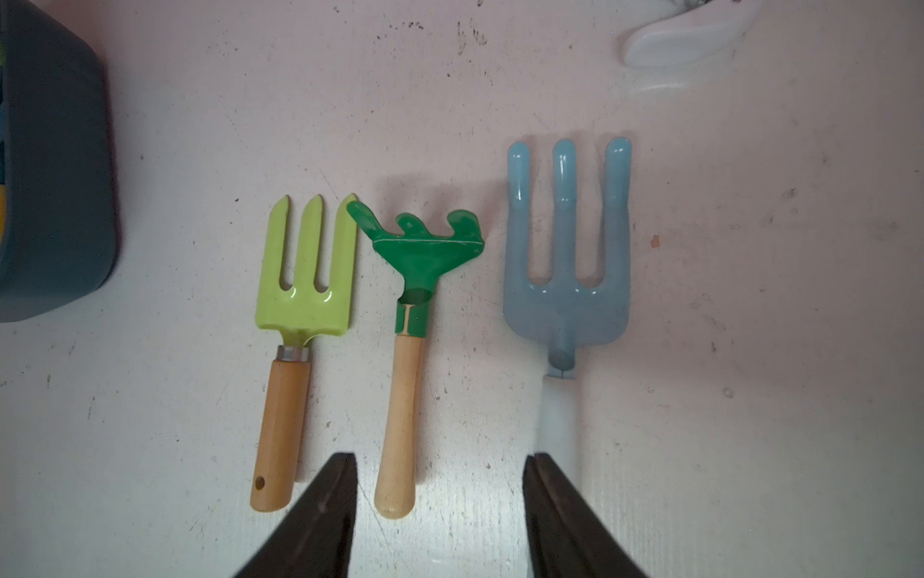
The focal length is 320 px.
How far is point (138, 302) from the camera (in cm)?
25.5
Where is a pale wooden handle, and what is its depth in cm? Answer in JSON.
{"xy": [287, 390], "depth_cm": 19.6}
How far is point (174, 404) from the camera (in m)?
0.237
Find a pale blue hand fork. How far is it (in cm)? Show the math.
Location: (563, 314)
Endpoints: (503, 311), (628, 313)
Size in pixels = sqrt((628 - 503)^2 + (313 - 311)^2) = 125 px
Actual size ≈ 6.3 cm
Depth = focal length * actual size / size in pixels = 320 * 6.3 / 125 = 16.1 cm
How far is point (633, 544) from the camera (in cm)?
16.3
